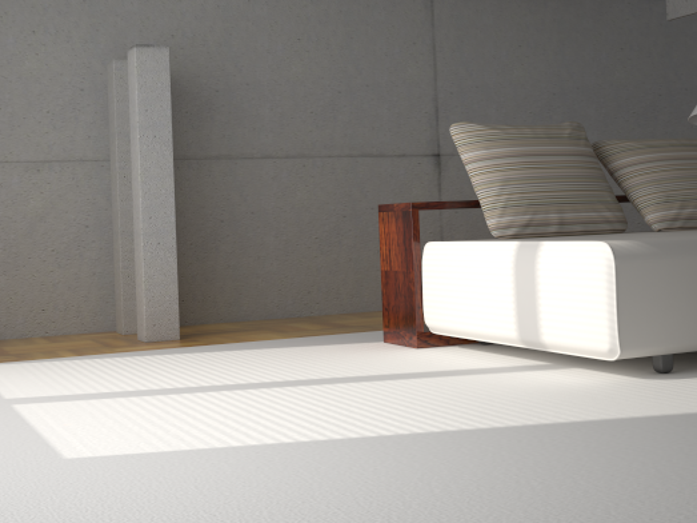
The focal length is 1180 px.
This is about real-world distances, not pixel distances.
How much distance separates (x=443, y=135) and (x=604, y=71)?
1516 millimetres

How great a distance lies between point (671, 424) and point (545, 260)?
4.45ft

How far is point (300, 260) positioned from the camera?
8.10 meters

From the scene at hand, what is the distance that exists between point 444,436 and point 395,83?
5.23m

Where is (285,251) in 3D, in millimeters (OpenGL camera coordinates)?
(-424, 71, -8051)

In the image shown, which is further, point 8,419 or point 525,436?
point 8,419

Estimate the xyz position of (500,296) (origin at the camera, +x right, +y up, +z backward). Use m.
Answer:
(0.65, -0.15, -5.05)

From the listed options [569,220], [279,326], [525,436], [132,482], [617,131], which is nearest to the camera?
[132,482]

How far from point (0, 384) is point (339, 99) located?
12.3 ft

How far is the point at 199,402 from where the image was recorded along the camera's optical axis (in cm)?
435

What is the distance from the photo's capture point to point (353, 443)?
11.2 feet

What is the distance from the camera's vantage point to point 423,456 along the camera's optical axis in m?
3.16

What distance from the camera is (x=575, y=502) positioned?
2592mm

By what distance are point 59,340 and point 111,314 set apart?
0.56 metres

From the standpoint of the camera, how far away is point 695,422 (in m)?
3.47

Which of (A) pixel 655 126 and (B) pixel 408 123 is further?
(A) pixel 655 126

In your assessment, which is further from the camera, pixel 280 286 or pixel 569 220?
pixel 280 286

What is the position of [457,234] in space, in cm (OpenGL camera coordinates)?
(80, 20, -855)

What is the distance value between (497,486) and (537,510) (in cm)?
25

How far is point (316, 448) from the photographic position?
335 centimetres

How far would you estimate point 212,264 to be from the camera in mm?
7855

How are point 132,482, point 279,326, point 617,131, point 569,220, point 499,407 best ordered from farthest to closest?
point 617,131 > point 279,326 > point 569,220 > point 499,407 > point 132,482

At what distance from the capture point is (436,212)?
8492 millimetres
